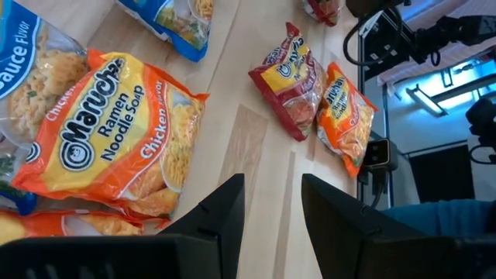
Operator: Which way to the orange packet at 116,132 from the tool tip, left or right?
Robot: Left.
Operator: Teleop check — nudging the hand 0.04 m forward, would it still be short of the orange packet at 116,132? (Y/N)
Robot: Y.
